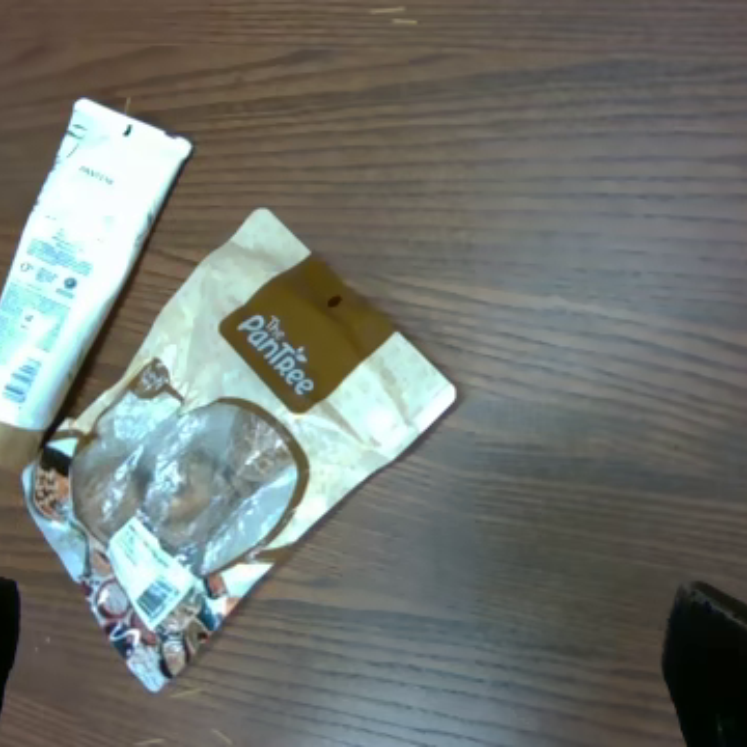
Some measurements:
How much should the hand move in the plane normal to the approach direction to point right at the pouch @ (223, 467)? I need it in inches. left 2.4, then down 4.7
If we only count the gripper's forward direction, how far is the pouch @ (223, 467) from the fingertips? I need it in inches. 8.8
